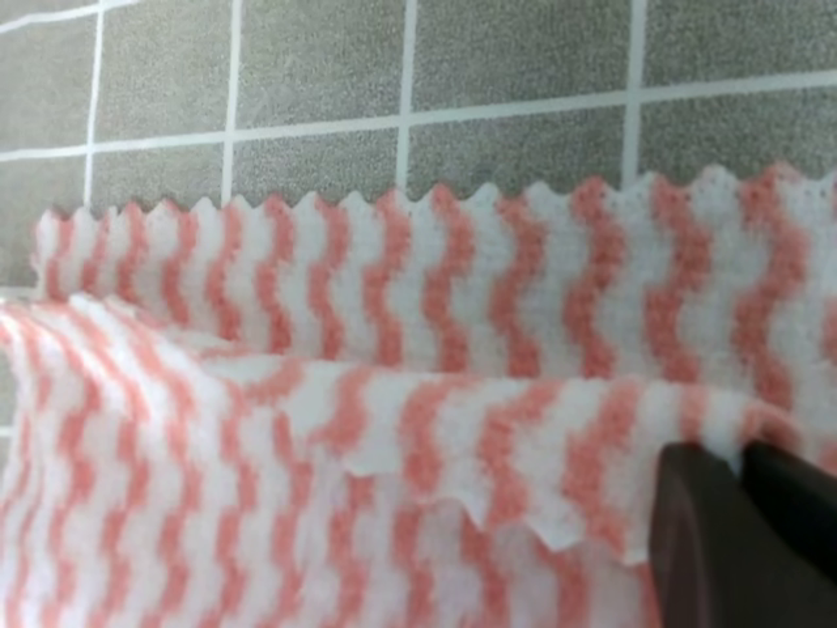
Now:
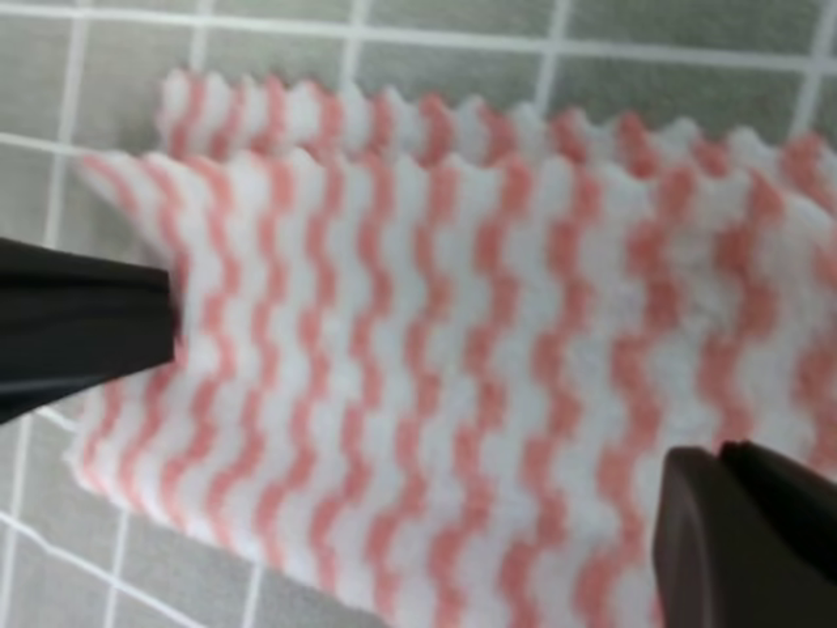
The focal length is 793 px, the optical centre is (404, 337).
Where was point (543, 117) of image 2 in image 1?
[405, 182]
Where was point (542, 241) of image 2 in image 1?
[419, 295]
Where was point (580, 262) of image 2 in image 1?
[456, 309]
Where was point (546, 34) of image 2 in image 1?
[398, 112]
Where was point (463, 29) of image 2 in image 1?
[325, 118]
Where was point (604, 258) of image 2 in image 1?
[478, 301]
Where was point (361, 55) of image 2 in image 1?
[237, 155]
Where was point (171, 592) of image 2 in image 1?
out of view
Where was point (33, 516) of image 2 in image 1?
out of view
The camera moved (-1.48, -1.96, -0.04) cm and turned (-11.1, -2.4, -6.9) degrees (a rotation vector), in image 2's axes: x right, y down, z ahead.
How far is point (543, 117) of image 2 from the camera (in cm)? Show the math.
Match in image 1: (405, 182)
Lens distortion: small
Corrected for the turn = (405, 182) rotated by (11.1, 2.4, 6.9) degrees = (469, 17)
Shift in y = 17 - 117 = -100 px
Pixels from centre = 17 - 337 = -320 px
Depth = (focal length * move down - pixels from centre * move ahead) / shift = (793 * (-1.96) - (-320) * (-0.04)) / (-100) = (-1554.28 - 12.8) / (-100) = -1567.08 / (-100) = 15.7 cm
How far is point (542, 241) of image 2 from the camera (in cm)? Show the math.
Match in image 1: (419, 295)
Lens distortion: small
Corrected for the turn = (419, 295) rotated by (11.1, 2.4, 6.9) degrees = (468, 142)
Shift in y = 142 - 241 = -99 px
Pixels from centre = 142 - 337 = -195 px
Depth = (focal length * move down - pixels from centre * move ahead) / shift = (793 * (-1.96) - (-195) * (-0.04)) / (-99) = (-1554.28 - 7.8) / (-99) = -1562.08 / (-99) = 15.8 cm
